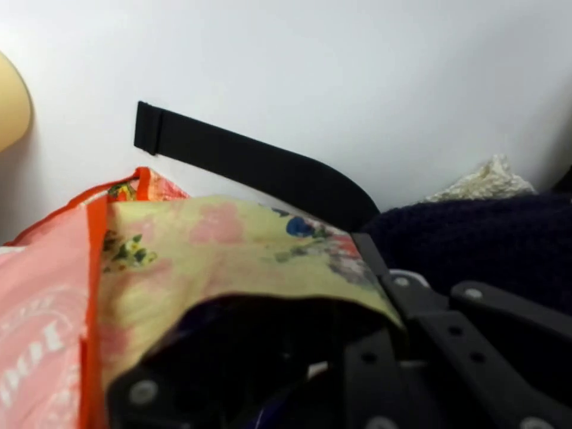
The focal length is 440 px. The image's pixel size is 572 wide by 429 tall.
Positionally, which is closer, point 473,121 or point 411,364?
point 411,364

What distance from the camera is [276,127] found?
0.320 metres

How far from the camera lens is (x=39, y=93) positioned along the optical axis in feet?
1.128

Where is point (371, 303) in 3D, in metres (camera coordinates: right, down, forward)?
(0.022, 0.023, 0.111)

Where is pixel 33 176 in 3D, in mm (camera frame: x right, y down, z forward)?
(-229, -35, 389)

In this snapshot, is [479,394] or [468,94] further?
[468,94]

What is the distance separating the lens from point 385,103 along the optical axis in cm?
29.7

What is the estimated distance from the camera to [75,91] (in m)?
0.336

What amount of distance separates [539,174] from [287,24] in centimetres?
19.6

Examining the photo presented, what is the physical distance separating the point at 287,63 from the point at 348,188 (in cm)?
10.0

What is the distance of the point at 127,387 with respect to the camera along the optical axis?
0.085 m

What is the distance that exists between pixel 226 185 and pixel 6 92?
179mm

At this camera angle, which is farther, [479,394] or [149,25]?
[149,25]

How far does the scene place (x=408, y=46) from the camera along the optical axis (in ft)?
0.905

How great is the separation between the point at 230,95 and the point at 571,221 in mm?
222

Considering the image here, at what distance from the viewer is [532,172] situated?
303 millimetres

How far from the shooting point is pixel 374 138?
0.310 metres

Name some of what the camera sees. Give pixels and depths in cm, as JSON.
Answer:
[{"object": "navy knit", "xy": [457, 249], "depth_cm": 23.7}, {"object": "flat black strap", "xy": [254, 155], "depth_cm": 33.1}]
